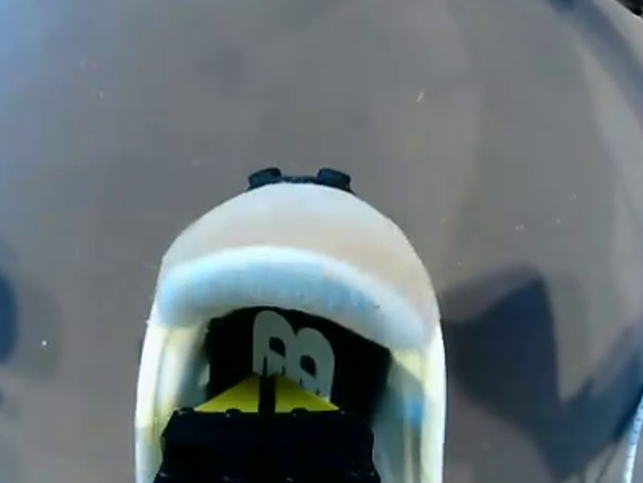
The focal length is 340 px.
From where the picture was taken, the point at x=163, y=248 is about 16.1cm away.
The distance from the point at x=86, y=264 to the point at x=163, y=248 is 5.1cm.
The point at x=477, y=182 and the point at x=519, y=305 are 7.2cm apart.
